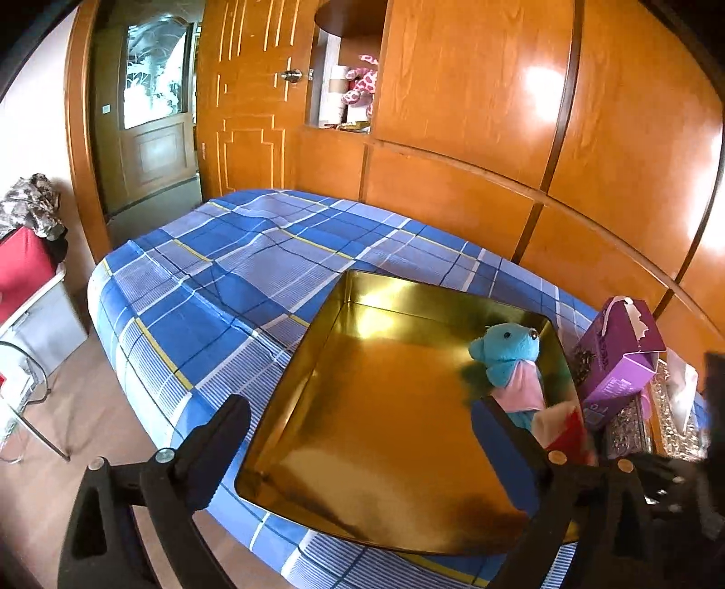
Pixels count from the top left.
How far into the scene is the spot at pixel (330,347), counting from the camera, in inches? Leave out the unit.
12.1
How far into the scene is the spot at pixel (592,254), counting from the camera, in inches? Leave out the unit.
16.1
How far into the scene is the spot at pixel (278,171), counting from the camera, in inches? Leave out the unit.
46.5
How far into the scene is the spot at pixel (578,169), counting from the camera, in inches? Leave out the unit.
13.5
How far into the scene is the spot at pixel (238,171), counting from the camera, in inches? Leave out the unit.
51.2
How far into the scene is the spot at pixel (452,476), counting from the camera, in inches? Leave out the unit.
8.2
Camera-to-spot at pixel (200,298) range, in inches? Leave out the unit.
13.2
